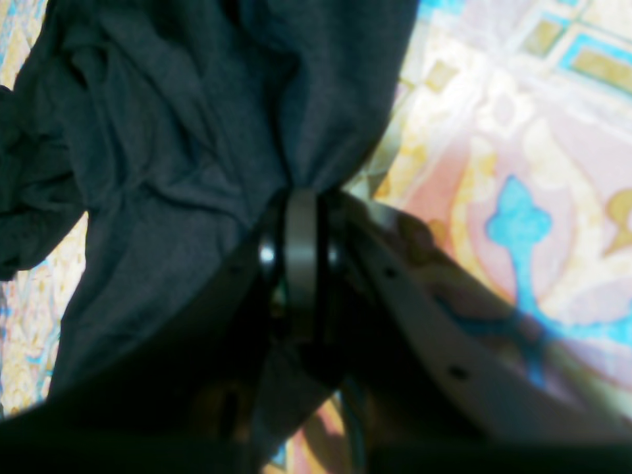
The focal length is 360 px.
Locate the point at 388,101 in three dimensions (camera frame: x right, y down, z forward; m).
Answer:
(0.023, -0.044, 0.118)

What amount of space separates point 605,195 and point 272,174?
0.312 ft

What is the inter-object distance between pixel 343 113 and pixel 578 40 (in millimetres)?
64

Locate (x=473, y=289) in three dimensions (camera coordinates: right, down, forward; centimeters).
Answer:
(4.6, 1.5, 10.7)

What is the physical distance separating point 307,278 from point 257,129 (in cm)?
6.4

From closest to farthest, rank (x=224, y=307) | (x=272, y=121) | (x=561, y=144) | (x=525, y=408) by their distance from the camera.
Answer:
(x=525, y=408), (x=224, y=307), (x=561, y=144), (x=272, y=121)

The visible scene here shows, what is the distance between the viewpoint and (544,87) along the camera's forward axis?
0.098 meters

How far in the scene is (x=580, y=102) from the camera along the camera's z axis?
0.093m

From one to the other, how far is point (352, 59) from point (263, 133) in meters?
0.038

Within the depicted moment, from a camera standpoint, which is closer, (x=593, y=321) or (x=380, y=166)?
(x=593, y=321)

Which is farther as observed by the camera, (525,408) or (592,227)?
(592,227)

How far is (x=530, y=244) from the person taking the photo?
0.324ft

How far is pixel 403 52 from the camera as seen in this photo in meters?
0.117

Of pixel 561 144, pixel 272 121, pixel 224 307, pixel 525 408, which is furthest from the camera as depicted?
pixel 272 121

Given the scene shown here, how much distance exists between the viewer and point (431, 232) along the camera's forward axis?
11.6 cm

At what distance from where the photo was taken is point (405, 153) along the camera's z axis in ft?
0.400

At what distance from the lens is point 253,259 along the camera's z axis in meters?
0.087

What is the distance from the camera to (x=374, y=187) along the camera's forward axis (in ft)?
0.398

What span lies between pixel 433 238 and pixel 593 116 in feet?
0.166

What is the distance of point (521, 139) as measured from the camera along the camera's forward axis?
0.101 metres

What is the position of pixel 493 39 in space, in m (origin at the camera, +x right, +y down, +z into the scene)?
(0.052, -0.058, 0.107)

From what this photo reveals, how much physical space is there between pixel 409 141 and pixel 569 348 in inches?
2.94
